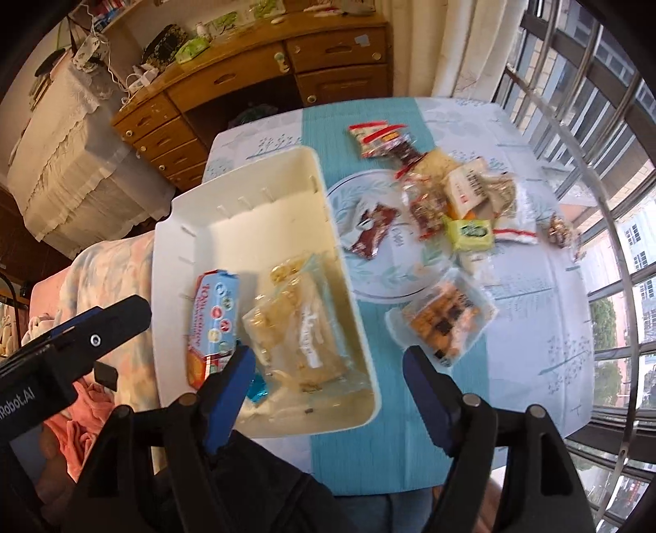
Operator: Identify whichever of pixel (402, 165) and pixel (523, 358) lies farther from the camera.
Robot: pixel (402, 165)
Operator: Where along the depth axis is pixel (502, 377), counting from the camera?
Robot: about 249 mm
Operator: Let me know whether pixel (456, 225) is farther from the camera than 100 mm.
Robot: yes
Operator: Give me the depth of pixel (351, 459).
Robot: about 255 mm
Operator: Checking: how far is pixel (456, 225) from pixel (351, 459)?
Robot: about 319 mm
